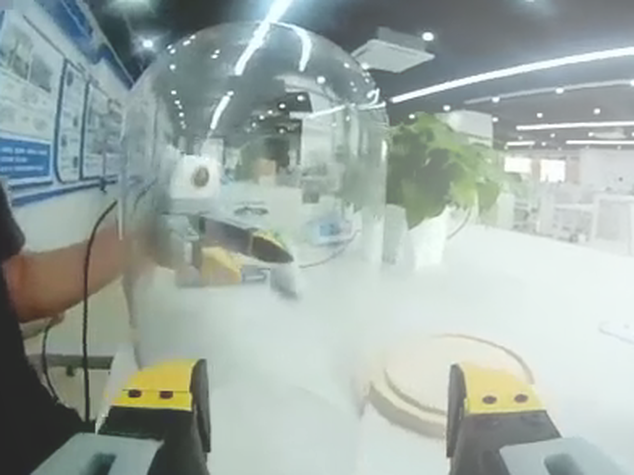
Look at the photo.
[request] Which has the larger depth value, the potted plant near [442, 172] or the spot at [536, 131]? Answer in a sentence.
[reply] Measured from the camera, the farther of the potted plant near [442, 172] and the spot at [536, 131] is the spot at [536, 131].
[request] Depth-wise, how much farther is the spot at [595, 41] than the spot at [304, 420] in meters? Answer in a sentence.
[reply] From the camera, the spot at [595, 41] is more distant than the spot at [304, 420] by 2.1 metres.
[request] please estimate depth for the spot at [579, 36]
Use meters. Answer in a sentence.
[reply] The camera sees the spot at [579, 36] at a depth of 2.4 metres.
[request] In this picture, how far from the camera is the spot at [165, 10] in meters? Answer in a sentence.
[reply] The z-distance from the camera to the spot at [165, 10] is 2.9 metres.
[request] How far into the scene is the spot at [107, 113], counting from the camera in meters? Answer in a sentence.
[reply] Along the camera's viewing axis, the spot at [107, 113] is 3.6 metres out.
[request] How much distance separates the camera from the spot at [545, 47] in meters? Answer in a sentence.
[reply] The depth of the spot at [545, 47] is 2.8 metres.
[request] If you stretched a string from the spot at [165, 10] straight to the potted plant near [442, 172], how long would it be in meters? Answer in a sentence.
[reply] The spot at [165, 10] and the potted plant near [442, 172] are 3.9 metres apart.
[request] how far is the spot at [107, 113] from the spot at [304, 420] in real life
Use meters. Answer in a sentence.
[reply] Going straight from the spot at [304, 420] to the spot at [107, 113] covers 4.6 metres.
